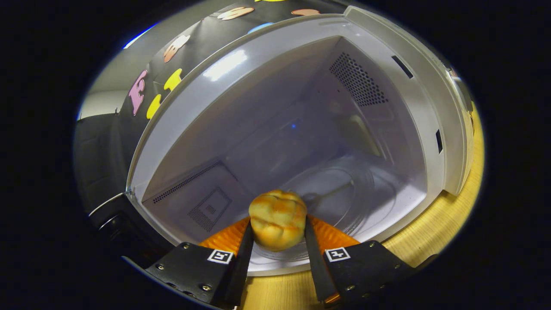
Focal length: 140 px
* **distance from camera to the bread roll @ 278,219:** 11.1 centimeters
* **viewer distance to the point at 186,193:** 18.0 centimeters
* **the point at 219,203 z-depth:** 24.2 centimeters
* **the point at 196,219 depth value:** 17.2 centimeters
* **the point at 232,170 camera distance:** 33.5 centimeters
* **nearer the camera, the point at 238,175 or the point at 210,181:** the point at 210,181
